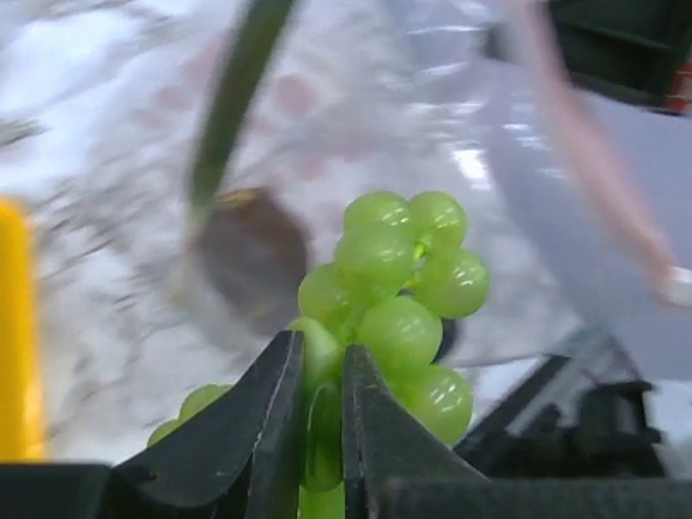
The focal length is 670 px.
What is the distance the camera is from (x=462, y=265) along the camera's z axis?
0.176 metres

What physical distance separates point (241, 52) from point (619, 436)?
0.433 metres

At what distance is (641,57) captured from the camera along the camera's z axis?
0.289 meters

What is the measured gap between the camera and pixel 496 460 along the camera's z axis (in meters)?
0.636

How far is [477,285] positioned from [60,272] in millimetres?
357

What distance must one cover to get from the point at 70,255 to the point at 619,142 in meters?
0.651

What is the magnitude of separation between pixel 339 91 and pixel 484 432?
1.320 feet

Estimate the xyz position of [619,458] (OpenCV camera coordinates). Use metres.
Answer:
(0.226, 0.164, 0.545)

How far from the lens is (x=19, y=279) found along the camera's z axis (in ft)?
1.203

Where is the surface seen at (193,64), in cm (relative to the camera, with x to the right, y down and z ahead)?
(-14.3, -18.4, 63.1)

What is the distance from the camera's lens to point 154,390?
45.3 cm

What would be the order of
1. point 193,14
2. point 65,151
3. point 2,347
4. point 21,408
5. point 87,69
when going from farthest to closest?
1. point 193,14
2. point 87,69
3. point 65,151
4. point 2,347
5. point 21,408

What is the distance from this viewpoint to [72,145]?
19.81 inches

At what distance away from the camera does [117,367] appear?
0.444 m

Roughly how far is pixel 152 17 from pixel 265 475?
61.7 cm

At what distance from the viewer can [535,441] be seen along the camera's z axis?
2.141 ft

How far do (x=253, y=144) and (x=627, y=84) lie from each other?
1.306ft

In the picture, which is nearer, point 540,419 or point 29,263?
point 29,263

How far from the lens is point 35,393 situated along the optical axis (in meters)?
0.344

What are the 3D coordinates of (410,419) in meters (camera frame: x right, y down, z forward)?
(0.009, 0.023, 0.096)

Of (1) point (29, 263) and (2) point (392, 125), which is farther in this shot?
(2) point (392, 125)

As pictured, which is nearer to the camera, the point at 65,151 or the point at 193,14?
the point at 65,151

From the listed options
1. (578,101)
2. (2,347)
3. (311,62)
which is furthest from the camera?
(311,62)
